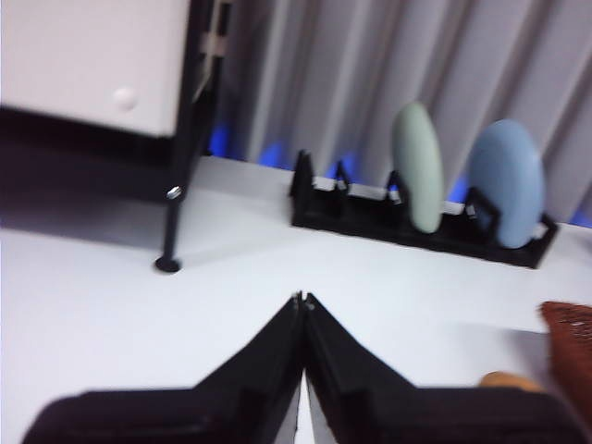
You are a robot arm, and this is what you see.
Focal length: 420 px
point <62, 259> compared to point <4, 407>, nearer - point <4, 407>
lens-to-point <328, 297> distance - 48.2cm
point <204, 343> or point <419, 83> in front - point <204, 343>
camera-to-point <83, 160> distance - 38.0cm
